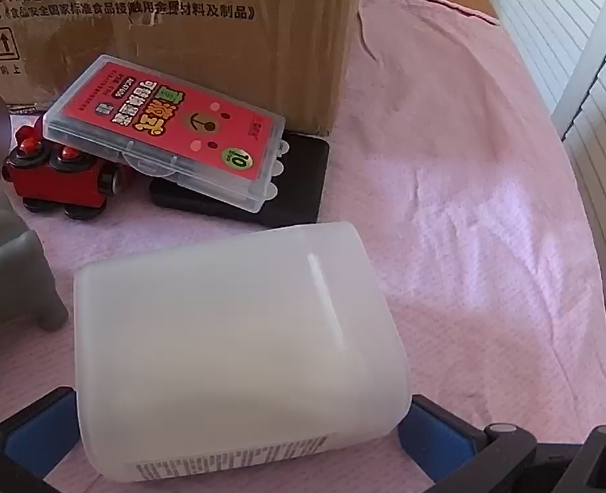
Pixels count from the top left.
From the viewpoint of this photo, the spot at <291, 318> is 124 millimeters away.
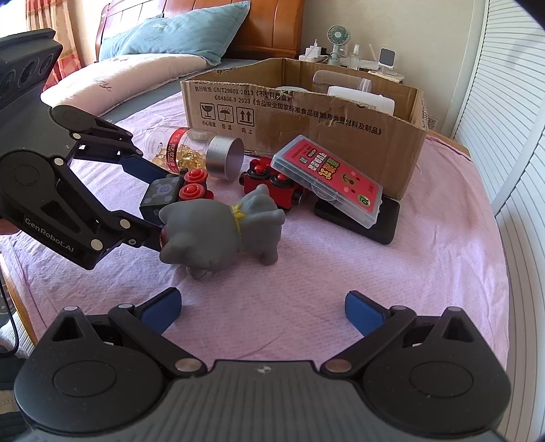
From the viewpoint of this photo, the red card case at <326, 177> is 181 millimeters away.
